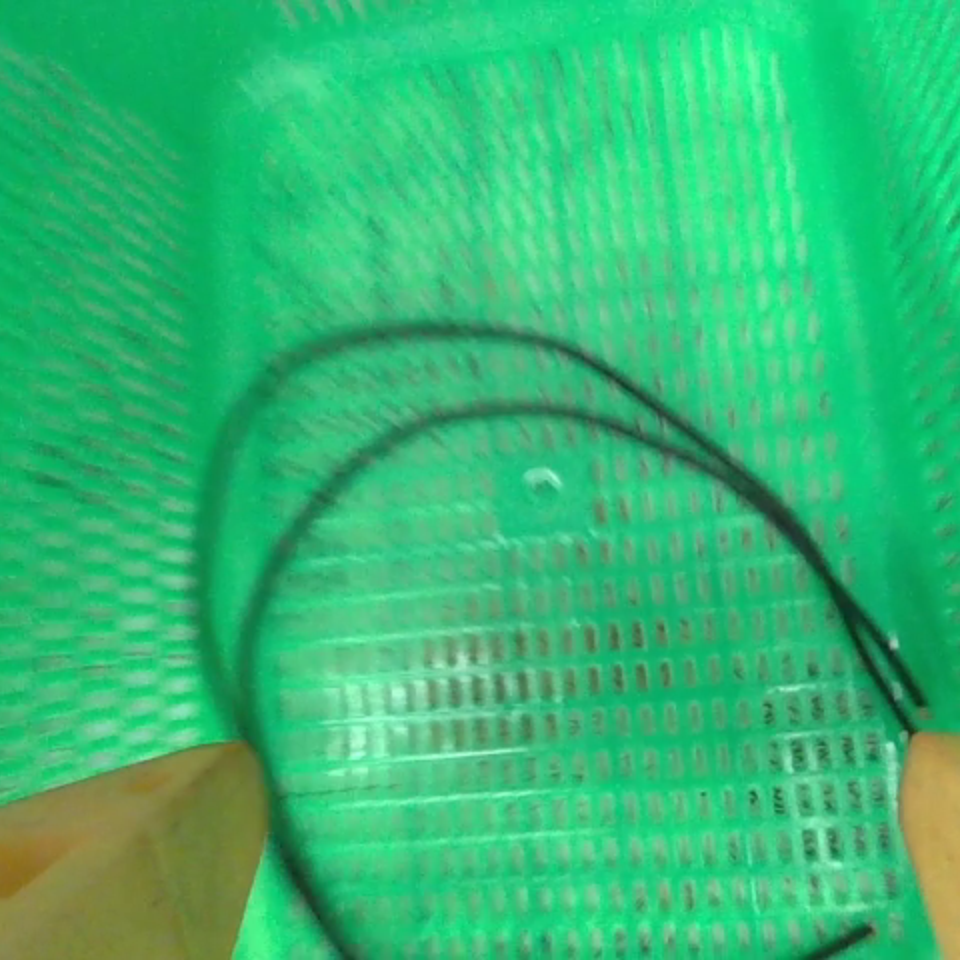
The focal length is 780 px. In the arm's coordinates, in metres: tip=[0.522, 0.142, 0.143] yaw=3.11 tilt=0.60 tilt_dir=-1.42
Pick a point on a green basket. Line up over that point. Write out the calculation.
Green basket: at (89, 401)
Going straight down, the gripper lands at: (634, 677)
Offset right in the picture: about -0.136 m
Offset up in the picture: about 0.074 m
Picture right, in the arm's axes = (cos(yaw), sin(yaw)) = (cos(3.11), sin(3.11)) = (-1.000, 0.032)
Picture up, in the arm's axes = (-sin(yaw), cos(yaw)) = (-0.032, -1.000)
Move = offset right * picture right + offset up * picture up = -0.136 * (-1.000, 0.032) + 0.074 * (-0.032, -1.000) = (0.134, -0.078) m
Target = tip + move = (0.522, 0.142) + (0.134, -0.078) = (0.656, 0.064) m
Length of the move = sqrt(0.134^2 + (-0.078)^2) = 0.155 m
Lined up to begin with (within 0.02 m)? 0.155 >= 0.02, so no
